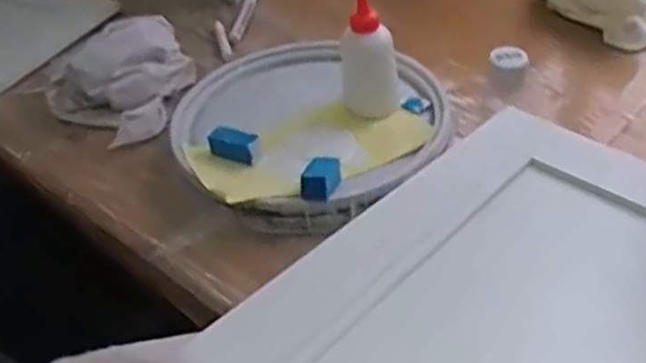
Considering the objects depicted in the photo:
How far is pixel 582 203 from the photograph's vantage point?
0.385 meters

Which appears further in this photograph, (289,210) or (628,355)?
(289,210)

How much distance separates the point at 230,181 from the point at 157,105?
0.564 feet

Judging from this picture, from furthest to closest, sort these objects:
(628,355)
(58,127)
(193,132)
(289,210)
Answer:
(58,127)
(193,132)
(289,210)
(628,355)

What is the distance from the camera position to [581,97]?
0.919m

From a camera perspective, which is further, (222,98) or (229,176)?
(222,98)

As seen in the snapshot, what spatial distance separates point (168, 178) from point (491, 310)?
1.509 feet

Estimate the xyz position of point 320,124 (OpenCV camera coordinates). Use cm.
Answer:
(-0.1, -6.0, 74.5)

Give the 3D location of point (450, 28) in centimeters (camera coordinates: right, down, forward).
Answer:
(21.5, -25.7, 114.3)

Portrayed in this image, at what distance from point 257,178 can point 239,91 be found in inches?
6.83

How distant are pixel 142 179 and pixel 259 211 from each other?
164 millimetres

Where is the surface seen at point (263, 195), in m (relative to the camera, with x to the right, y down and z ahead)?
(-0.055, 0.014, 0.681)

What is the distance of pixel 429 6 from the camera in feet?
3.738

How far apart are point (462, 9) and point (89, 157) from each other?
2.152 ft

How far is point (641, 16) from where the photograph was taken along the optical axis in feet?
2.724

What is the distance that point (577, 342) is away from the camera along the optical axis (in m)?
0.380

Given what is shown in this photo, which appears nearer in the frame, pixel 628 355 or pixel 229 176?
pixel 628 355

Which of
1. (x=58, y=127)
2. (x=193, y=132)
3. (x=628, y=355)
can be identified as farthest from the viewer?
(x=58, y=127)

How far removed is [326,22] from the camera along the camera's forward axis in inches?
42.22

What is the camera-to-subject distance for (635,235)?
1.248ft

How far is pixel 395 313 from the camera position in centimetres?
36.8

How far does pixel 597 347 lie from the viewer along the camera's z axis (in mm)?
378

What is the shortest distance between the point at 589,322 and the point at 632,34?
593 mm
